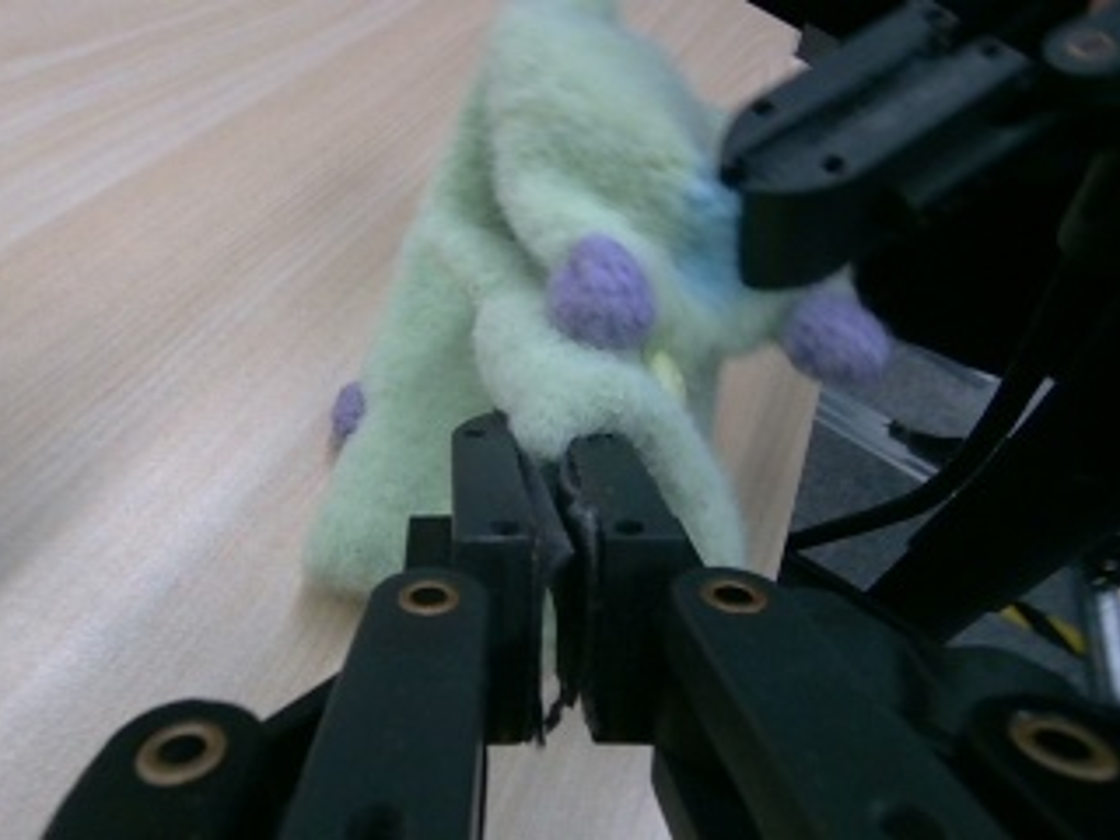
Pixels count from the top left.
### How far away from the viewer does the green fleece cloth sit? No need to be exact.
Approximately 12cm.

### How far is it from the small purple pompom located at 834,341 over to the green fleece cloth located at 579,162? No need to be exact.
Approximately 5cm.

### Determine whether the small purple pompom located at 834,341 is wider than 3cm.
No.

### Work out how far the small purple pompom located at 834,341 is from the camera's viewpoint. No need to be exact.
Approximately 12cm.

